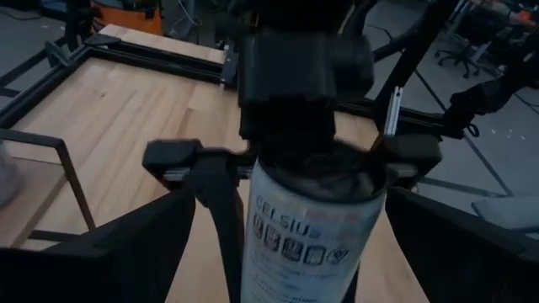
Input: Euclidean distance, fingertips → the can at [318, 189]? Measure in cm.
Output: 1.4 cm
